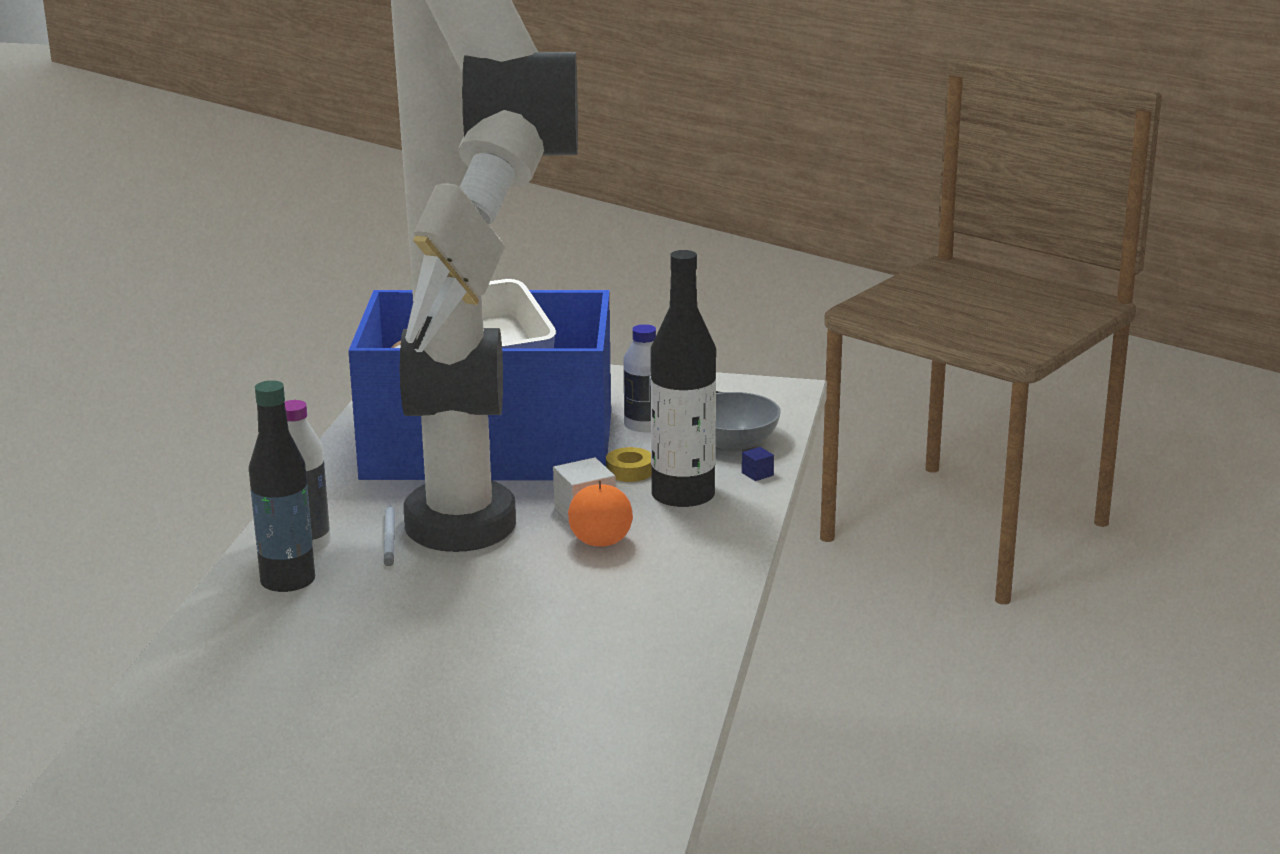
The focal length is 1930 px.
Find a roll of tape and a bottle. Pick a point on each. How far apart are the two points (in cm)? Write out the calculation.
Roll of tape: at (629, 464), depth ≈ 233.4 cm
Bottle: at (638, 379), depth ≈ 243.3 cm
Gap across the image ≈ 10.6 cm
Depth gap = 243.3 - 233.4 = 9.9 cm
Total distance = sqrt(gap across the image^2 + depth gap^2) = sqrt(10.6^2 + 9.9^2) = 14.5 cm
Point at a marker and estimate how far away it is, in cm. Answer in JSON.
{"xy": [389, 536], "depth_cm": 218.8}
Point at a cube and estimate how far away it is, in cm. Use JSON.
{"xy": [757, 464], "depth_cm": 232.4}
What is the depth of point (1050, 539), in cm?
367.8
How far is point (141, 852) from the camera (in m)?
1.685
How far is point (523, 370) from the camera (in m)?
2.278
